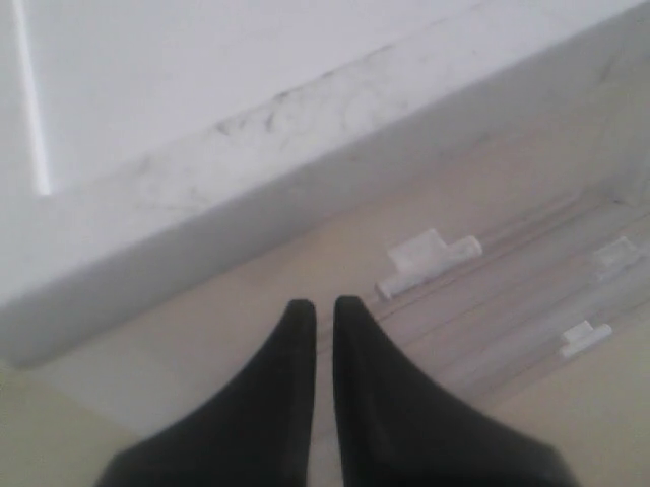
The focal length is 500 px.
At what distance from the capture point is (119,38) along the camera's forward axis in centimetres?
21.6

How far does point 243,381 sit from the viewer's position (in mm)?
81

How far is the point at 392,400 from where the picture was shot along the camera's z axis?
7.5 centimetres

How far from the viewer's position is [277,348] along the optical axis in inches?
3.63

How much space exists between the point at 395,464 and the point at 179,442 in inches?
0.95

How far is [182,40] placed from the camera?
0.21m

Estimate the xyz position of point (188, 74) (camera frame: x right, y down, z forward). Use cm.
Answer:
(-5.5, -5.9, 20.3)

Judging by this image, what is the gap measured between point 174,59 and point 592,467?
28.2 centimetres

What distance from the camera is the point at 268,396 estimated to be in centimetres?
7.2

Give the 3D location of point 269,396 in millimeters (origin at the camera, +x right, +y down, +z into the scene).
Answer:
(-8, 25, 72)

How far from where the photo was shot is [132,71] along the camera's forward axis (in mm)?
208

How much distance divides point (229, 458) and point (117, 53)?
0.20 metres

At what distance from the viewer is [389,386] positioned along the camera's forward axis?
0.08 m

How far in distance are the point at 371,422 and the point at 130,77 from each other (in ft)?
0.61

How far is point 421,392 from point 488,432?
1.4 cm

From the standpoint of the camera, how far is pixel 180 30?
214 millimetres

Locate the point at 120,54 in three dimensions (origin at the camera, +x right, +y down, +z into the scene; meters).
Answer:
(-0.085, -0.070, 0.212)
